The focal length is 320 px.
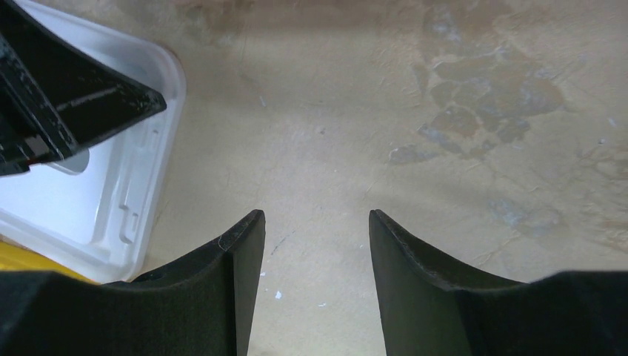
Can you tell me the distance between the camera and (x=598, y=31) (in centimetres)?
19.6

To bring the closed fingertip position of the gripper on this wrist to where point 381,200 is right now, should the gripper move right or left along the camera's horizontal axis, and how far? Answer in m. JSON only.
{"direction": "right", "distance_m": 0.047}

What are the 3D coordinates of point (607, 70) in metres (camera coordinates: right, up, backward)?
(0.179, 0.070, -0.198)

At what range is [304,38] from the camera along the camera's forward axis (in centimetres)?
23.5

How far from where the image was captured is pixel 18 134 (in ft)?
0.506

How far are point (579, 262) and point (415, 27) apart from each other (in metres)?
0.193

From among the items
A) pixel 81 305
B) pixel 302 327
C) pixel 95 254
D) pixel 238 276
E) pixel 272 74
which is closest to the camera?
pixel 81 305

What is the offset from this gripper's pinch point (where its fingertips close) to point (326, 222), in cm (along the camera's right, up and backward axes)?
(0.7, -1.5, -9.9)

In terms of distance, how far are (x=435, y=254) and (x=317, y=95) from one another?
17.2cm

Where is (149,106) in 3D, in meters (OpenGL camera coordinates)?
(-0.117, 0.053, -0.219)

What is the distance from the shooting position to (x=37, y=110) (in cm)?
15.6

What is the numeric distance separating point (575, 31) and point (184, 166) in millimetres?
294

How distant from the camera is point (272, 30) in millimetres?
239

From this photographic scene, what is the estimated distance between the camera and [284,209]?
25.4cm

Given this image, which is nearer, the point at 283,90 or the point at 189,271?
the point at 189,271

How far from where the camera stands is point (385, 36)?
0.223m

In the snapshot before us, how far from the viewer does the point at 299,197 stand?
0.822 feet

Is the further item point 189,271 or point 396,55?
point 396,55

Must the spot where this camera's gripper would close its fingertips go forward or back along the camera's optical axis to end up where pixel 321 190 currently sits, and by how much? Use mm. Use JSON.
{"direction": "forward", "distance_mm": 96}

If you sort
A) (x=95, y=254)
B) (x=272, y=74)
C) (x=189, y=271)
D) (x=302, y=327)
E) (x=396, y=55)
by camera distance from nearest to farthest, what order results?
(x=189, y=271) < (x=396, y=55) < (x=272, y=74) < (x=302, y=327) < (x=95, y=254)

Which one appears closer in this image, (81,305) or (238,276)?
(81,305)

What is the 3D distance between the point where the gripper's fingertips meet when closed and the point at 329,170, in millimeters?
97

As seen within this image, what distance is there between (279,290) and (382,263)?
16.9cm

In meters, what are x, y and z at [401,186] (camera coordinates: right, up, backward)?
(0.059, -0.002, -0.233)

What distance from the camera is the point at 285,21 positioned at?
23.6 cm

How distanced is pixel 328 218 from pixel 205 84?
5.67 inches

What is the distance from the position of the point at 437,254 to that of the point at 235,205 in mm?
199
